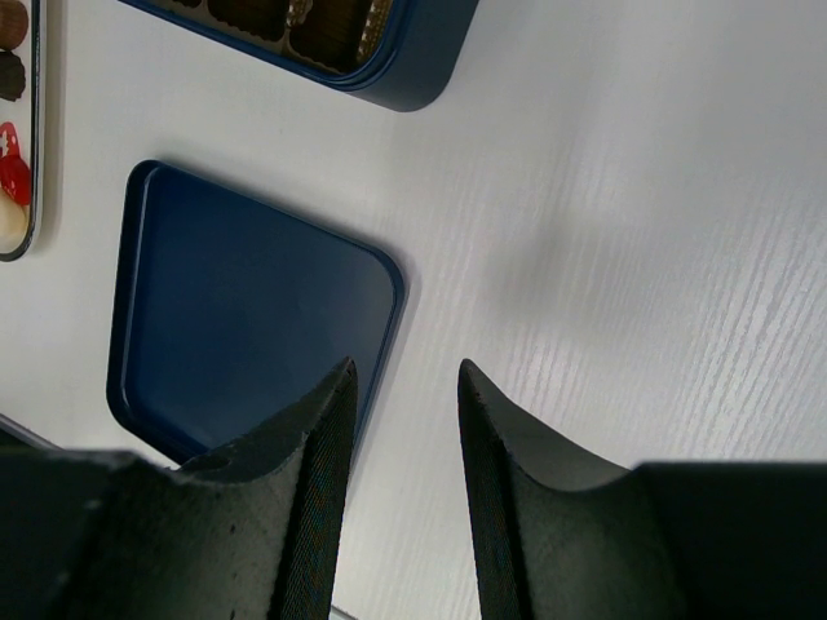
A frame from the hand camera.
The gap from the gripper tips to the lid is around 17.4 cm.
